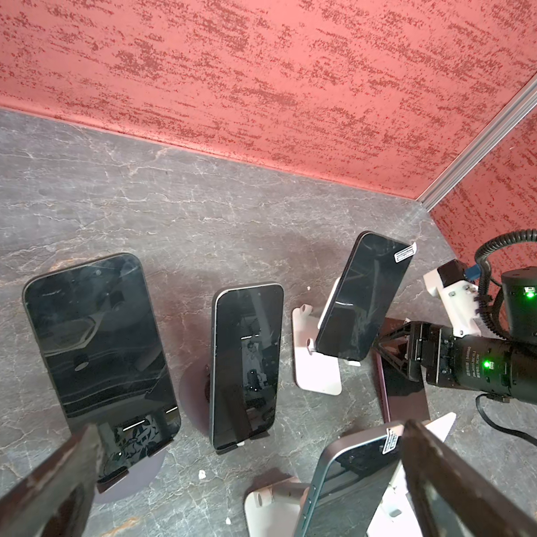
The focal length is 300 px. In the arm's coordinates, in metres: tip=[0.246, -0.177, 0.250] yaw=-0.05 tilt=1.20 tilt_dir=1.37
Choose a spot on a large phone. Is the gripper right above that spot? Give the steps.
Large phone: pixel (99, 343)
Going straight down, the gripper lands at: (152, 501)
Offset right in the image: about -0.066 m
Offset up in the image: about 0.071 m
Image right, in the arm's axes = (cos(yaw), sin(yaw)) = (cos(-0.05), sin(-0.05)) = (0.999, -0.050)
Image up, in the arm's axes = (-sin(yaw), cos(yaw)) = (0.050, 0.999)
Move = offset right * image right + offset up * image up = -0.066 * (0.999, -0.050) + 0.071 * (0.050, 0.999) = (-0.062, 0.074) m
Target = tip + move = (0.246, -0.177) + (-0.062, 0.074) = (0.184, -0.103) m
Distance to move = sqrt((-0.062)^2 + 0.074^2) = 0.097 m
Lined up (within 0.02 m)? 0.097 >= 0.02, so no
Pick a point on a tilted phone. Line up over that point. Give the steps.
Tilted phone: pixel (360, 298)
Going straight down, the gripper lands at: (152, 501)
Offset right in the image: about 0.184 m
Offset up in the image: about 0.173 m
Image right, in the arm's axes = (cos(yaw), sin(yaw)) = (cos(-0.05), sin(-0.05)) = (0.999, -0.050)
Image up, in the arm's axes = (-sin(yaw), cos(yaw)) = (0.050, 0.999)
Move = offset right * image right + offset up * image up = 0.184 * (0.999, -0.050) + 0.173 * (0.050, 0.999) = (0.192, 0.164) m
Target = tip + move = (0.246, -0.177) + (0.192, 0.164) = (0.438, -0.013) m
Distance to move = sqrt(0.192^2 + 0.164^2) = 0.253 m
Lined up before moving (within 0.02 m)? 0.253 >= 0.02, so no
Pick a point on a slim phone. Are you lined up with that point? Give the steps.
Slim phone: pixel (245, 363)
Going straight down, the gripper lands at: (152, 501)
Offset right in the image: about 0.053 m
Offset up in the image: about 0.091 m
Image right, in the arm's axes = (cos(yaw), sin(yaw)) = (cos(-0.05), sin(-0.05)) = (0.999, -0.050)
Image up, in the arm's axes = (-sin(yaw), cos(yaw)) = (0.050, 0.999)
Move = offset right * image right + offset up * image up = 0.053 * (0.999, -0.050) + 0.091 * (0.050, 0.999) = (0.057, 0.088) m
Target = tip + move = (0.246, -0.177) + (0.057, 0.088) = (0.303, -0.089) m
Distance to move = sqrt(0.057^2 + 0.088^2) = 0.105 m
Lined up (within 0.02 m)? 0.105 >= 0.02, so no
